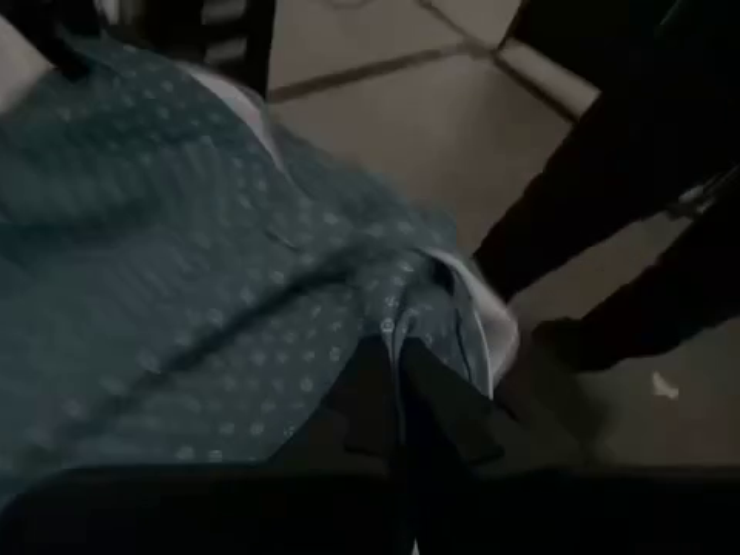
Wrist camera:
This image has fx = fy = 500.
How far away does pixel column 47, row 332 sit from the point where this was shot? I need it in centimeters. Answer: Around 16.7 centimeters.
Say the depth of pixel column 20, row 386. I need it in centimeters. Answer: Around 15.7 centimeters.
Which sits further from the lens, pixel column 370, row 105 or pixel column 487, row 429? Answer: Pixel column 370, row 105.
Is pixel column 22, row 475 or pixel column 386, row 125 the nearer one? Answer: Pixel column 22, row 475.
